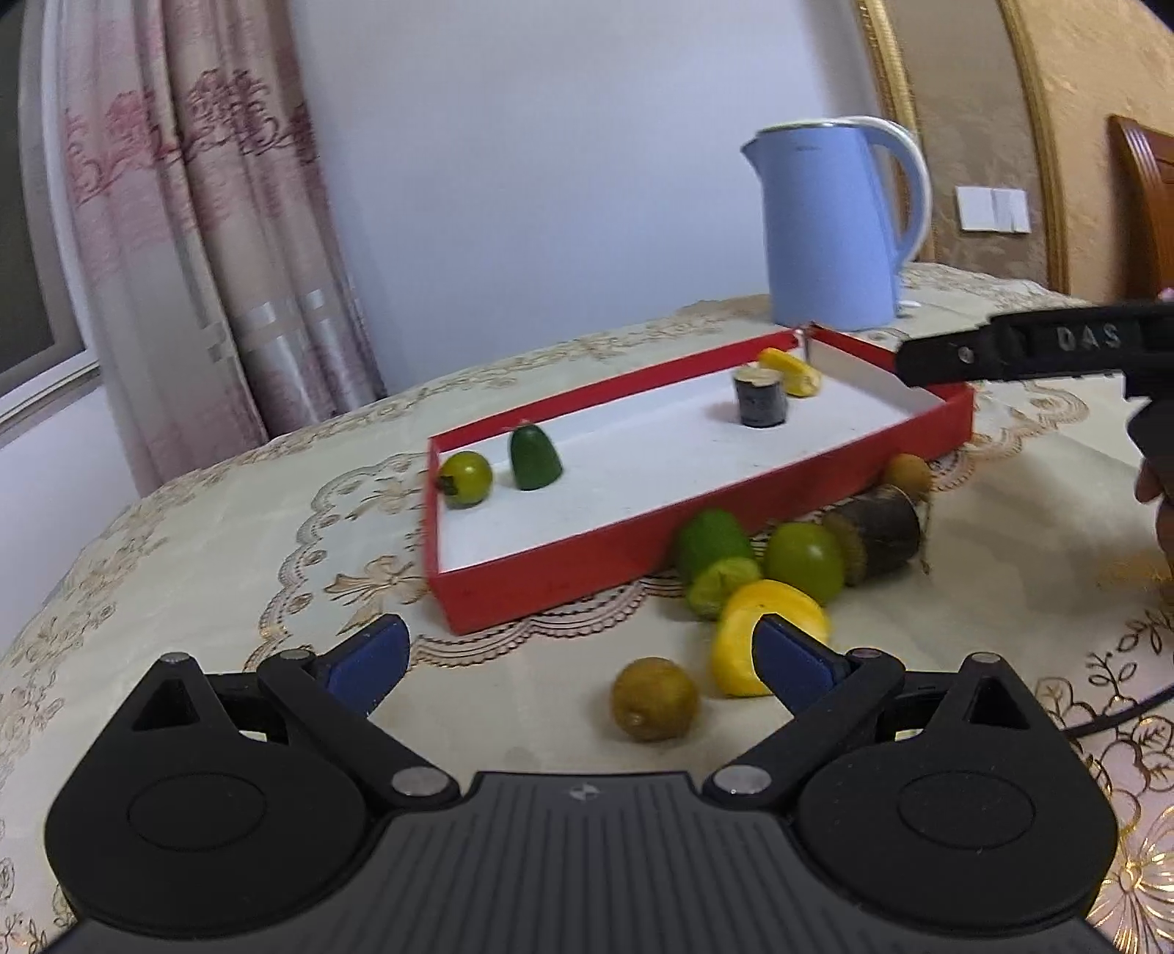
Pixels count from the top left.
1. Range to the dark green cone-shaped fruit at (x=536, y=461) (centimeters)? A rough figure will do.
34
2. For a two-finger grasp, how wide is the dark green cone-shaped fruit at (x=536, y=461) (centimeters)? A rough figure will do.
3
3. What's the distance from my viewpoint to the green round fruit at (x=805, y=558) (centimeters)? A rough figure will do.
20
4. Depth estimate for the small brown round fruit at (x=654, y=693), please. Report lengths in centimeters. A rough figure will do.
16
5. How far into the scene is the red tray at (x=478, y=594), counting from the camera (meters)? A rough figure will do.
0.23
